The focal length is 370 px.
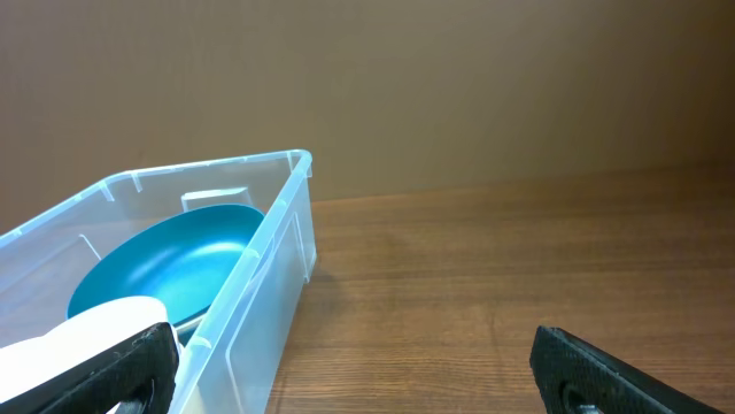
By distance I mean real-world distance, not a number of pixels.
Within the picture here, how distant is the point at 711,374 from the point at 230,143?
626 mm

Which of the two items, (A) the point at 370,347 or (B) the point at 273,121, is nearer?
(A) the point at 370,347

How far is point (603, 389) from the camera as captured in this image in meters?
0.070

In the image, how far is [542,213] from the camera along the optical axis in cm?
50.2

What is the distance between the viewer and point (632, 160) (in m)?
0.579

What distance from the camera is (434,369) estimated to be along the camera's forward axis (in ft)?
0.995

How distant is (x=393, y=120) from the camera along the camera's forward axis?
57.7 cm

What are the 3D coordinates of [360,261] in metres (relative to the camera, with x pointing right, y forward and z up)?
(-0.005, 0.462, -0.069)

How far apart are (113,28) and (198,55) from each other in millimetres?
127

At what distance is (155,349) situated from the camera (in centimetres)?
8.4

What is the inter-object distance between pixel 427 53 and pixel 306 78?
182 mm

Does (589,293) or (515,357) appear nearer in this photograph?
(515,357)

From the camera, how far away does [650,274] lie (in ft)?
1.203

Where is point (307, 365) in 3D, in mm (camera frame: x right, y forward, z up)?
(-50, 327, -140)

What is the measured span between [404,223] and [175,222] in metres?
0.297

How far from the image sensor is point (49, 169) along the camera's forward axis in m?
0.660

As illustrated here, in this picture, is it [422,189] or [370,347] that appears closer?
[370,347]

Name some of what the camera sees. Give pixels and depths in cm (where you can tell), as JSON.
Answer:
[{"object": "blue bowl", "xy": [161, 265], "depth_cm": 43.5}, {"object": "cream bowl", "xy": [85, 328], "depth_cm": 21.4}, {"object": "container", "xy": [258, 292]}]
